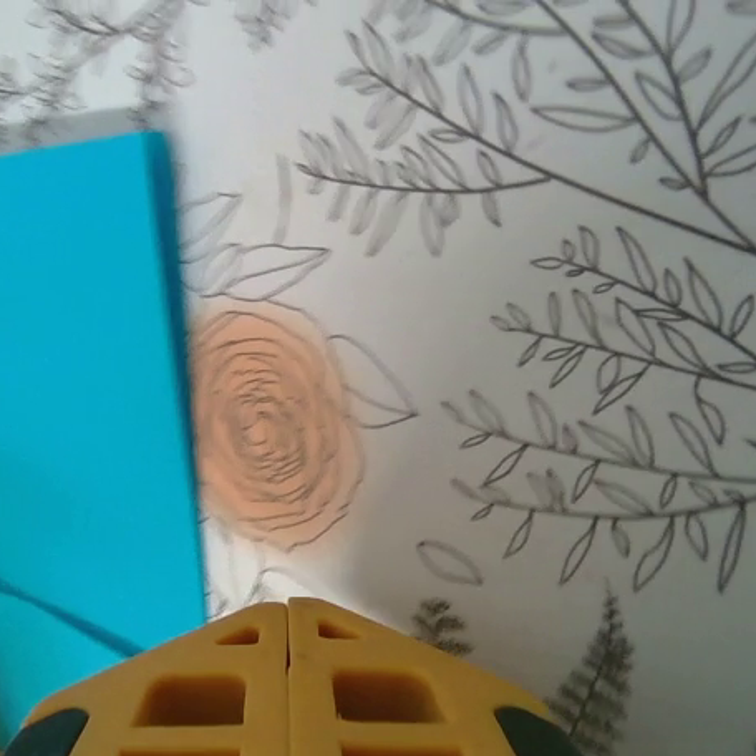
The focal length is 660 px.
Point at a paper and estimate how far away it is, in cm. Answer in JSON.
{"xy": [52, 363], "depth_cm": 12.8}
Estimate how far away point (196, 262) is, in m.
0.104
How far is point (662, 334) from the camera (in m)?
0.067
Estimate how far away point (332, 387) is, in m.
0.093
